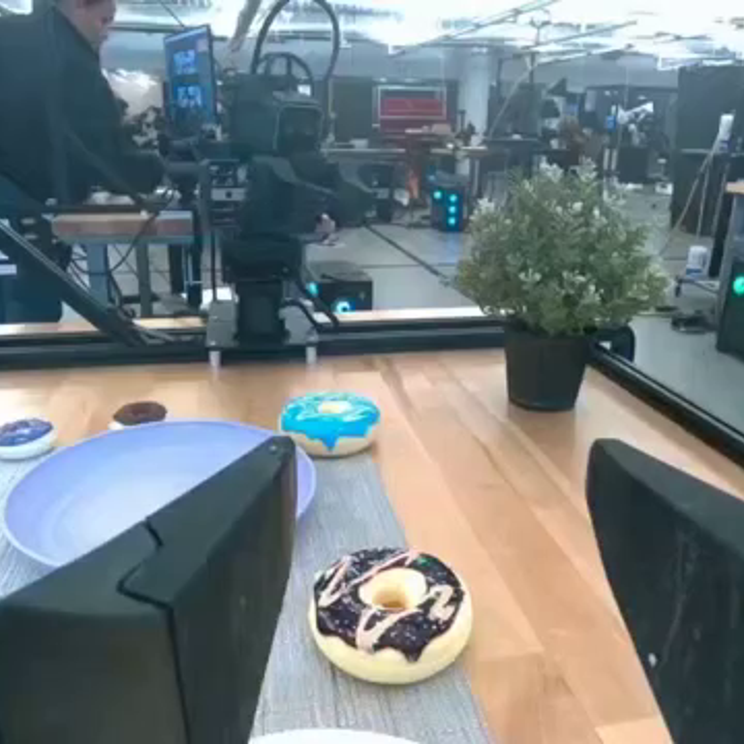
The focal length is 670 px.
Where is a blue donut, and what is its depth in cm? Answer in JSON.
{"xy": [327, 416], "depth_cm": 54.9}
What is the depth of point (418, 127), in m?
4.12
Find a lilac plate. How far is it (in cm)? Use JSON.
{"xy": [127, 472], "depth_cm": 50.5}
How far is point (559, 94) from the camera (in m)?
4.08
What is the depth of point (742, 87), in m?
3.52
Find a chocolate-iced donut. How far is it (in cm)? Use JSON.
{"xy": [393, 602], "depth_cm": 34.2}
